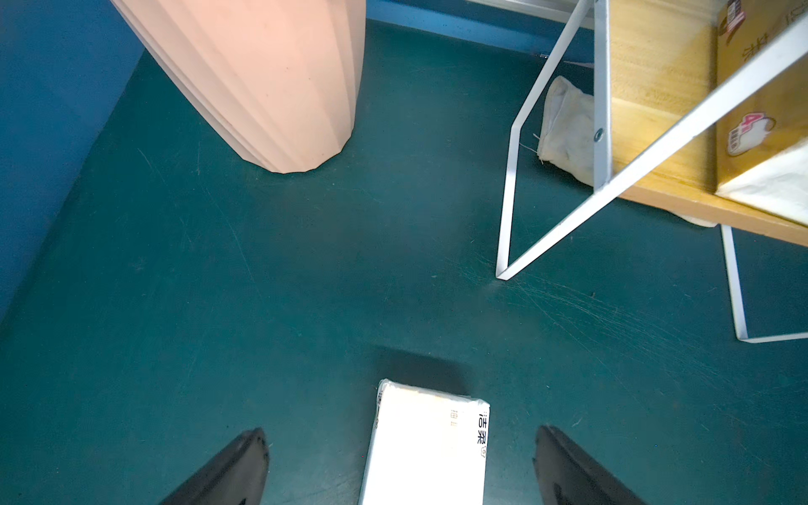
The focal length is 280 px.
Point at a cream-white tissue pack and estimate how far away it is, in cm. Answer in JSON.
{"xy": [424, 467], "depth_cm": 20.7}
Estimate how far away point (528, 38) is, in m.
0.38
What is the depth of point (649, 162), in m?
0.14
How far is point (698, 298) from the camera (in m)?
0.32
